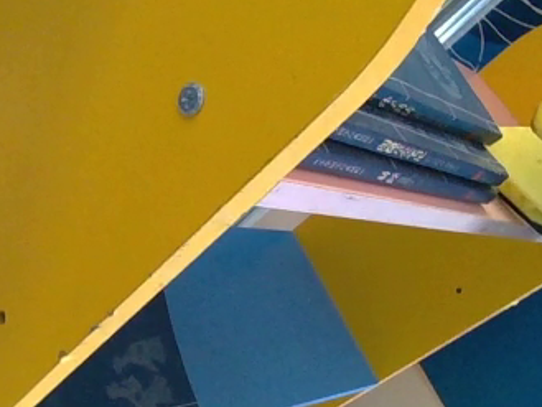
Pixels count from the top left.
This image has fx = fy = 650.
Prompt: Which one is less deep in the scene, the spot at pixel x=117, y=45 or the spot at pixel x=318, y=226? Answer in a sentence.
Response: Of the spot at pixel x=117, y=45 and the spot at pixel x=318, y=226, the lower depth value goes to the spot at pixel x=117, y=45.

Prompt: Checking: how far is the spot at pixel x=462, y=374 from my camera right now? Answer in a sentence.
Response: The spot at pixel x=462, y=374 appears at a camera distance of 0.800 metres.

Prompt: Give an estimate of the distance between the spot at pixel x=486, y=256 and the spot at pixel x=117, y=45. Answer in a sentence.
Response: The real-world distance between the spot at pixel x=486, y=256 and the spot at pixel x=117, y=45 is approximately 0.506 metres.

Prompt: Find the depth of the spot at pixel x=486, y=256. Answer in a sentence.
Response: In camera coordinates, the spot at pixel x=486, y=256 has a depth of 0.649 metres.

